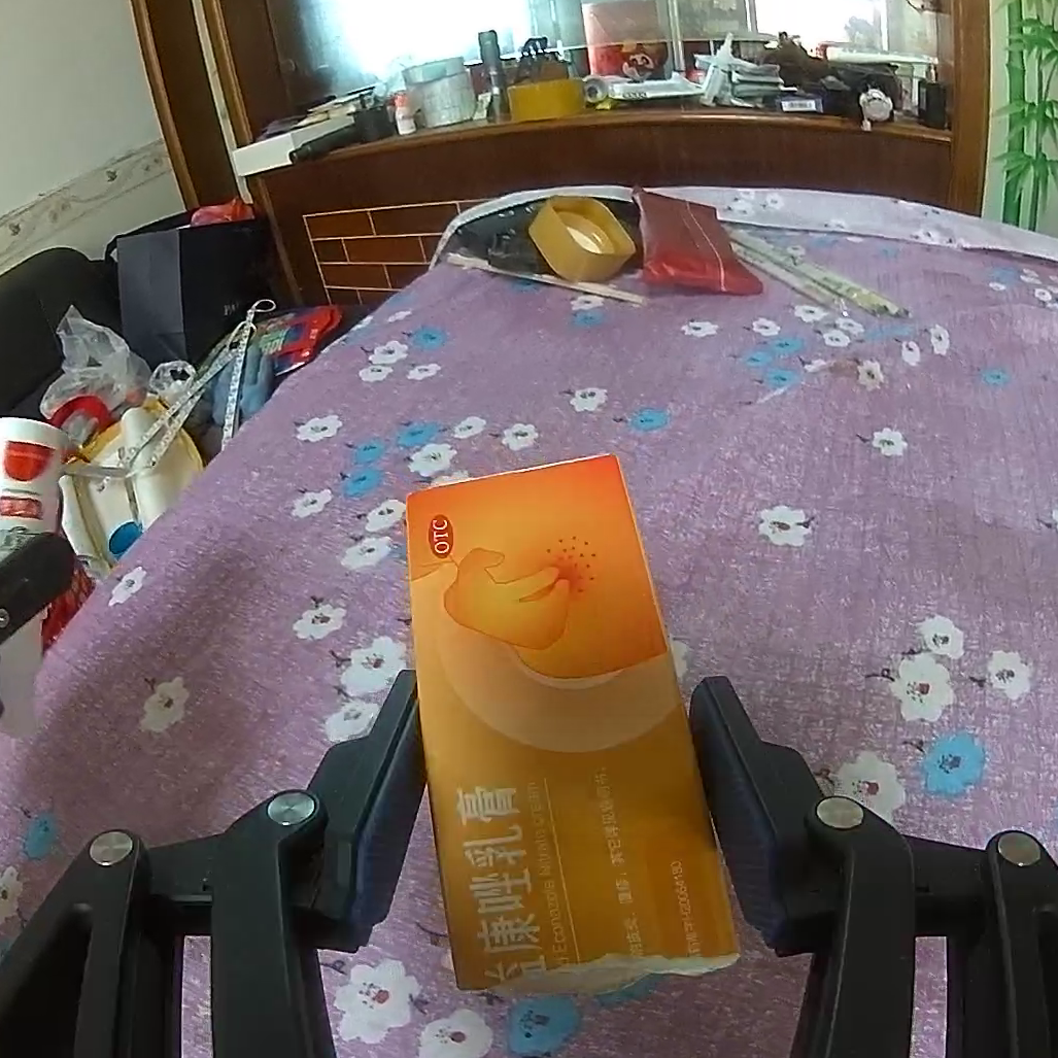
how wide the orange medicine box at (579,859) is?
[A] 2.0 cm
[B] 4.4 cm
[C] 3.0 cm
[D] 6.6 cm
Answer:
B
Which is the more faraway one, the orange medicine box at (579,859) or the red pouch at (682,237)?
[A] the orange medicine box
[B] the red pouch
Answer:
B
